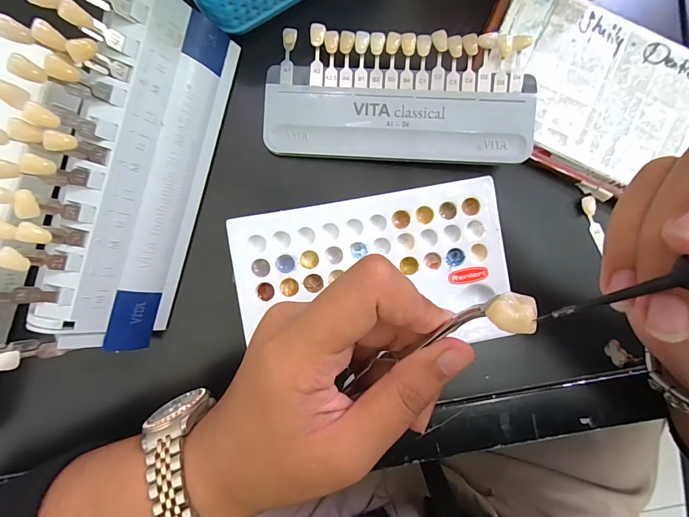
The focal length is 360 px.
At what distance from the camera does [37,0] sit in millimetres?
134

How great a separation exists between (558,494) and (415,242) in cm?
31.7

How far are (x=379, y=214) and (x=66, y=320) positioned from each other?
16.0cm

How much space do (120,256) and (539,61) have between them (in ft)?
0.804

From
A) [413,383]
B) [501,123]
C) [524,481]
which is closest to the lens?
[413,383]

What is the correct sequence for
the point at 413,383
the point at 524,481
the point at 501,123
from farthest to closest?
1. the point at 524,481
2. the point at 501,123
3. the point at 413,383

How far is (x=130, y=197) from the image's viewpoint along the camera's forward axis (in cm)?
17.5

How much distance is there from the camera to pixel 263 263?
20.3cm

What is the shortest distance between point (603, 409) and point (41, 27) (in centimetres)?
33.8

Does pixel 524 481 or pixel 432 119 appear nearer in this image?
pixel 432 119

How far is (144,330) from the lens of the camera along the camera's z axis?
195 millimetres

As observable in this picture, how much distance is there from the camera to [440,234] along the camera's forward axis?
20.7cm

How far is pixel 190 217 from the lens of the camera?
20.2 centimetres

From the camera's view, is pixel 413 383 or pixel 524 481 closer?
pixel 413 383

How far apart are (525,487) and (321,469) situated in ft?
1.090

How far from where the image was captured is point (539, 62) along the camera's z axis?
20.3 centimetres

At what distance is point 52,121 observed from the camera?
0.145 meters

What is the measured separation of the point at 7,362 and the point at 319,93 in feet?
0.627

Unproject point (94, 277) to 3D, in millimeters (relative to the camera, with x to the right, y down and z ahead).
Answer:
(-117, 9, 171)

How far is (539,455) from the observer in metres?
0.359

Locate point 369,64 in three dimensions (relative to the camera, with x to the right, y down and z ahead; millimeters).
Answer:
(14, -108, 202)

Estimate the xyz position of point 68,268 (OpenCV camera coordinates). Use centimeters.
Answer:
(-12.4, 0.4, 16.3)
